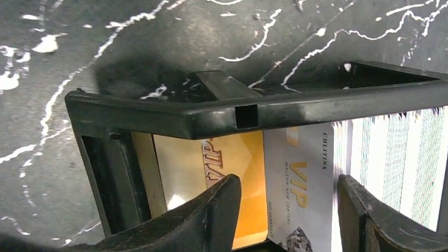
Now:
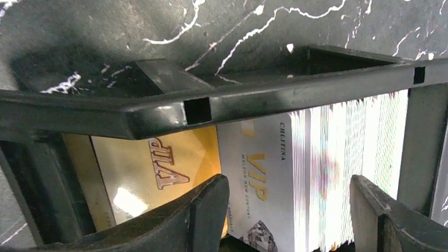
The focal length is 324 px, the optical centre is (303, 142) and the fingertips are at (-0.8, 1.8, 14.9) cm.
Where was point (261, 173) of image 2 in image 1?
[302, 181]
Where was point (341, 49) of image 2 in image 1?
[387, 65]
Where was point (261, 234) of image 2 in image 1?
[299, 241]
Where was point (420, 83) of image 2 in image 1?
out of view
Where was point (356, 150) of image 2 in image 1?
[397, 164]
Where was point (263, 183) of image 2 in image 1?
[304, 191]
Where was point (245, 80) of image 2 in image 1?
[292, 91]
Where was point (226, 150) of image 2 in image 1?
[271, 157]
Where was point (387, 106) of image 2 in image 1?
[430, 122]
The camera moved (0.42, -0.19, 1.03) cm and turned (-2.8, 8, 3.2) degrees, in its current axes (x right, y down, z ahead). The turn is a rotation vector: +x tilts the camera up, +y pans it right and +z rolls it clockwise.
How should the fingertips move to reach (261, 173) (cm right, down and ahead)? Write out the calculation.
Match in image 1: (302, 181)
Lens distortion: small
Without the rotation = (302, 181) rotated by (2.8, -8, -3.2) degrees = (258, 167)
Disparity in y = 167 - 173 = -6 px, too small to triangulate
Depth by eye: about 15.3 cm
Right of the camera = (x - centre x) * depth / focal length = (261 - 303) * 15.3 / 324 = -2.0 cm
Down from the camera = (y - centre y) * depth / focal length = (173 - 142) * 15.3 / 324 = 1.5 cm
Offset = (right, down, depth) - fingertips = (-2.0, 1.5, 15.3) - (-0.8, 1.8, 14.9) = (-1.2, -0.3, 0.4) cm
Between the fingers? maybe
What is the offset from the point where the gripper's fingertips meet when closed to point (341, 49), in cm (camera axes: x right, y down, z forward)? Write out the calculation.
Match in image 1: (387, 65)
Lens distortion: small
Without the rotation = (387, 65) rotated by (2.8, -8, -3.2) degrees = (336, 47)
Disparity in x = 336 - 341 = -5 px, too small to triangulate
Depth by eye: about 17.9 cm
Right of the camera = (x - centre x) * depth / focal length = (341 - 303) * 17.9 / 324 = 2.1 cm
Down from the camera = (y - centre y) * depth / focal length = (49 - 142) * 17.9 / 324 = -5.1 cm
Offset = (right, down, depth) - fingertips = (2.1, -5.1, 17.9) - (-0.8, 1.8, 14.9) = (2.9, -6.9, 3.0) cm
Between the fingers? no
